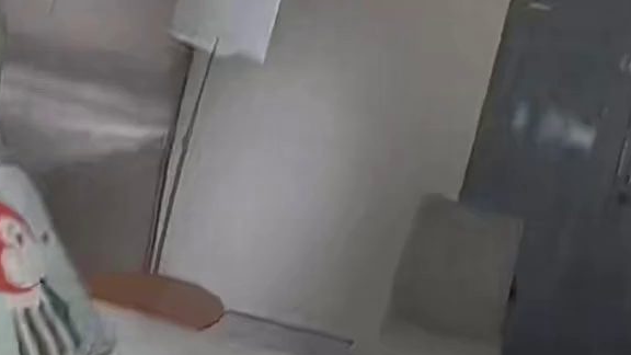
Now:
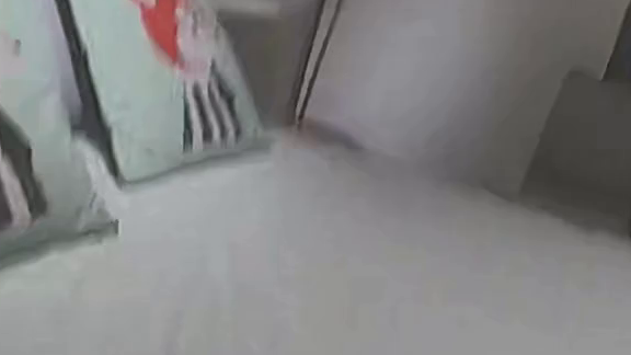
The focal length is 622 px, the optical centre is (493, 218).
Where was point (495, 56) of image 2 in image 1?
[350, 178]
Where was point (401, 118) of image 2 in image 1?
[255, 255]
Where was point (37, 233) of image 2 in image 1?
out of view
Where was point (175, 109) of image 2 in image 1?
[8, 342]
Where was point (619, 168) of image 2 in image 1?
[482, 301]
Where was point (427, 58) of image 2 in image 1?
[282, 186]
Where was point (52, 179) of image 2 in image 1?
out of view
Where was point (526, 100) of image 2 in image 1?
[385, 220]
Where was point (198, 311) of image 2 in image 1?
out of view
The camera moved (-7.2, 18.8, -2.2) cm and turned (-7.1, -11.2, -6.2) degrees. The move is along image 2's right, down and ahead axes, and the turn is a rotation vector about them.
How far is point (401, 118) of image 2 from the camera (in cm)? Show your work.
Same point in image 1: (255, 255)
Lens distortion: too large to triangulate
Estimated depth ≈ 293.9 cm
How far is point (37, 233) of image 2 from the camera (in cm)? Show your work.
Same point in image 1: out of view, so can't triangulate
Estimated depth ≈ 55.3 cm
